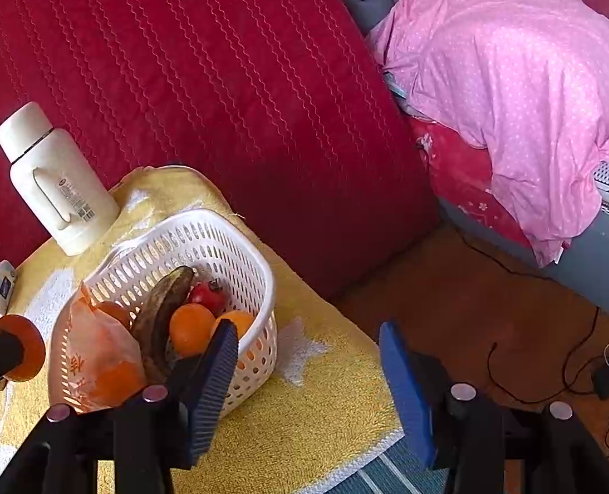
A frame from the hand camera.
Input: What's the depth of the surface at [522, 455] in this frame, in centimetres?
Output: I'd estimate 6.0 centimetres.
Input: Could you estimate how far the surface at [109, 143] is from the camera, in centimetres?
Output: It's 77.6 centimetres away.
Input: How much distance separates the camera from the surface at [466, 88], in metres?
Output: 0.806 metres from the camera.
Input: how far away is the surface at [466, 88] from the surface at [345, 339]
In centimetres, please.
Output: Around 88.2 centimetres.
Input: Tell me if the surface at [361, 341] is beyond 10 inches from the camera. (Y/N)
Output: N
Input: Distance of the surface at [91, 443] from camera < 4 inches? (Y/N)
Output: Y
